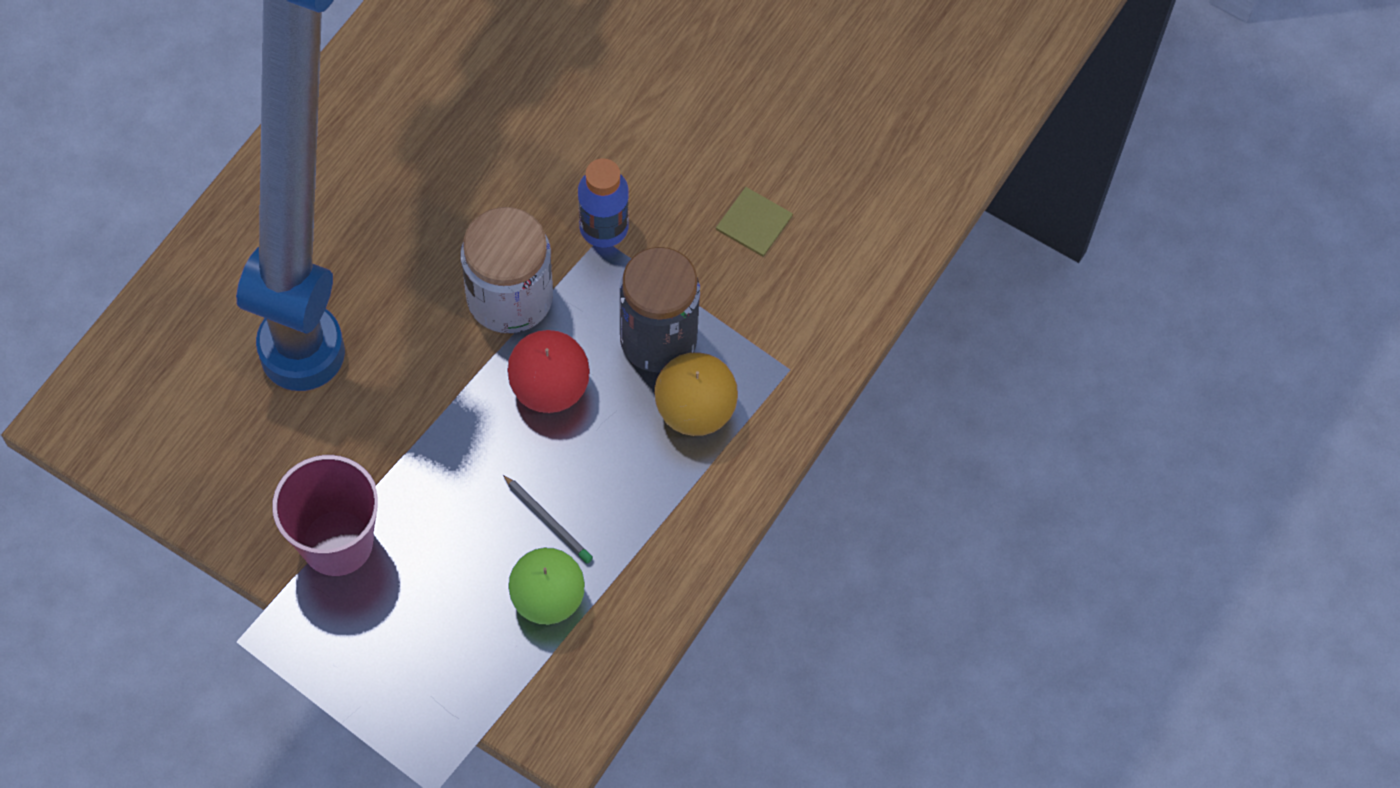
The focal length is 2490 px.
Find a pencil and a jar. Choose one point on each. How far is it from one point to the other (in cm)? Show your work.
Pencil: at (548, 520), depth ≈ 212.1 cm
Jar: at (658, 308), depth ≈ 208.5 cm
Difference in the image plane ≈ 20.3 cm
Depth difference = 212.1 - 208.5 = 3.6 cm
Straight-line distance = √(difference in the image plane² + depth difference²) = √(20.3² + 3.6²) = 20.6 cm
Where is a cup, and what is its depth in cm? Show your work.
Location: (328, 513)
Edges: (293, 467), (369, 554)
Span in the image = √((369 - 293)² + (554 - 467)²) = 116 px
Physical span ≈ 9.6 cm
Depth = focal length × physical span / span in the image = 2490 × 9.6 / 116 = 206.1 cm
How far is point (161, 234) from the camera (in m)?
3.141
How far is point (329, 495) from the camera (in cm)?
210.2
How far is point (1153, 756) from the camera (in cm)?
289.0
